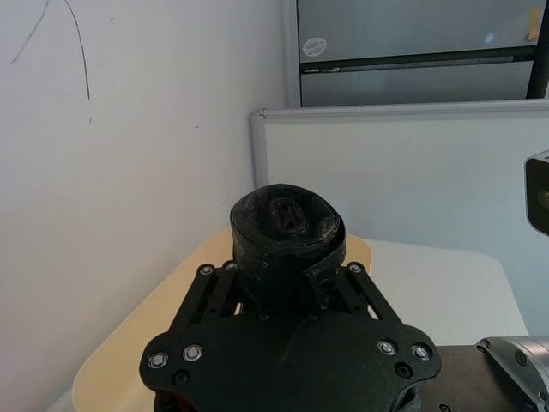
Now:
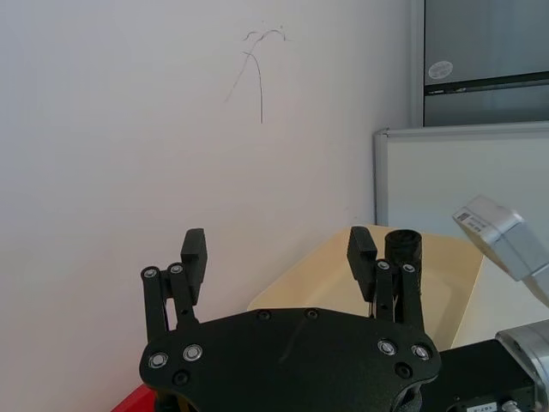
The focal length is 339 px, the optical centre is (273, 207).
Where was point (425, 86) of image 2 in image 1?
[301, 63]
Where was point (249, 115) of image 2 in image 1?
[62, 84]
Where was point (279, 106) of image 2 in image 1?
[115, 75]
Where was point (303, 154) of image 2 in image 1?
[160, 140]
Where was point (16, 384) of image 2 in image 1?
out of view
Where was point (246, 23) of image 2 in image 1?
out of view
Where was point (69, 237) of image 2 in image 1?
out of view
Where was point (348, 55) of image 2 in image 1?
[213, 17]
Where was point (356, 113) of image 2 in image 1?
[227, 90]
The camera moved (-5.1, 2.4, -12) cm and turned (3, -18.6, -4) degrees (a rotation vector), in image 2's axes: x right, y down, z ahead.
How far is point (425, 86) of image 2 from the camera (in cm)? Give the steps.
Same point in image 1: (301, 63)
Lens distortion: small
Without the rotation = (301, 63) rotated by (-3, 18.6, 4) degrees = (428, 78)
Shift in y = 78 − 86 = -8 px, too small to triangulate
Depth by eye ≈ 110.0 cm
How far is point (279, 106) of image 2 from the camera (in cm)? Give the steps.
Same point in image 1: (115, 75)
Lens distortion: small
Without the rotation = (115, 75) rotated by (-3, 18.6, 4) degrees = (244, 99)
Shift in x = 244 − 279 = -35 px
Pixels from centre = 244 − 273 = -29 px
Depth = (focal length × move right − pixels from centre × move ahead) / shift = (339 × (-5.1) − (-29) × (-12)) / (-35) = (-1728.9 − 348) / (-35) = -2076.9 / (-35) = 59.3 cm
